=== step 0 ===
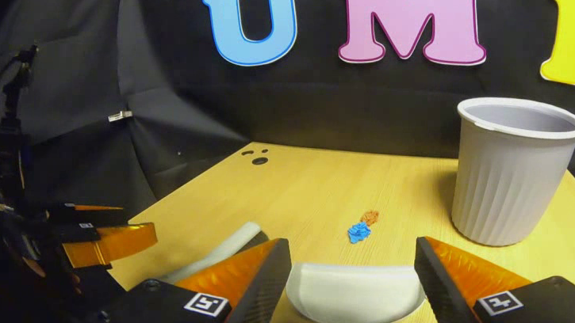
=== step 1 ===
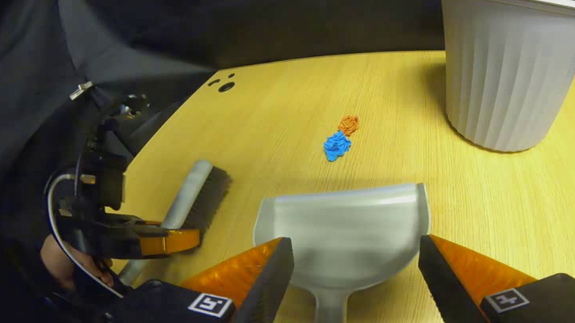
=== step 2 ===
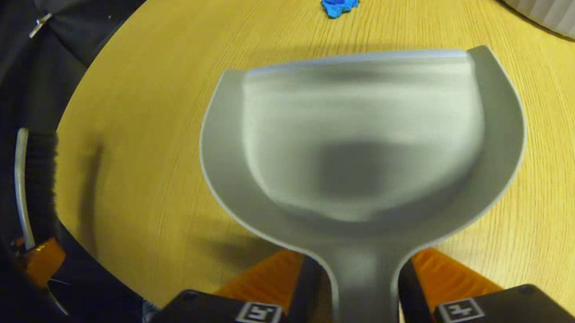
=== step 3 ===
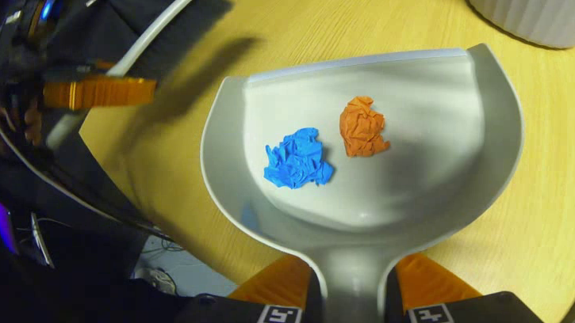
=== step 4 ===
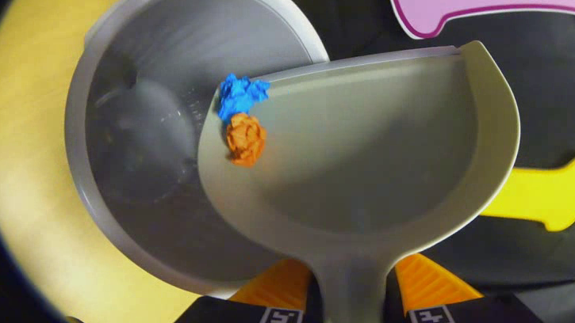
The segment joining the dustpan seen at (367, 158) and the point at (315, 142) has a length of 3.9 cm.
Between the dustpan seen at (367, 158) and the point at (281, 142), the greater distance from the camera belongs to the point at (281, 142).
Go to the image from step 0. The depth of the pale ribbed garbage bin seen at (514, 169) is 23.7 cm.
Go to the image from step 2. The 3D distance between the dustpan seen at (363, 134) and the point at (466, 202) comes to 7.8 cm.
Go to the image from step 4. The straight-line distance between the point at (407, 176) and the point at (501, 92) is 8.6 cm.
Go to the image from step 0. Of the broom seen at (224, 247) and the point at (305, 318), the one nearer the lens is the point at (305, 318).
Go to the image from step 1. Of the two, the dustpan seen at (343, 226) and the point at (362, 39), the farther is the point at (362, 39).
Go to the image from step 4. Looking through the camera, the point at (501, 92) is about 10.5 cm away.
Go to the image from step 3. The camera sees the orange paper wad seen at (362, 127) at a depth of 15.4 cm.
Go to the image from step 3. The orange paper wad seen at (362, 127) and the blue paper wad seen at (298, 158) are 4.8 cm apart.
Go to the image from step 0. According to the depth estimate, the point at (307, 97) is 71.0 cm from the camera.
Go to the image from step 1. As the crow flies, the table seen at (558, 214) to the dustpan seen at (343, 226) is 27.5 cm.
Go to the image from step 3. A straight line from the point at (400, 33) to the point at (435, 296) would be 24.4 cm long.
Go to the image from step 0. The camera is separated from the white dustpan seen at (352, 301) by 30.5 cm.
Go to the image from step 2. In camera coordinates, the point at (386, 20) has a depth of 18.3 cm.
